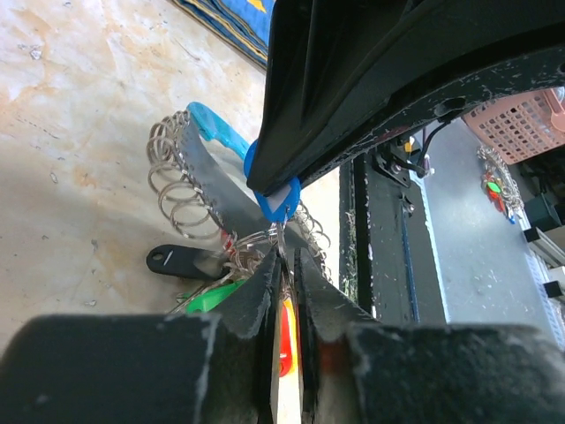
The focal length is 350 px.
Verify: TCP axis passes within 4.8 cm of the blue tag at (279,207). Yes.
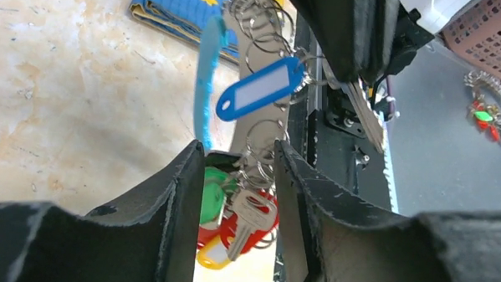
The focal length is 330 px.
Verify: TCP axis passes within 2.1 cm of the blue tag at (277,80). No.
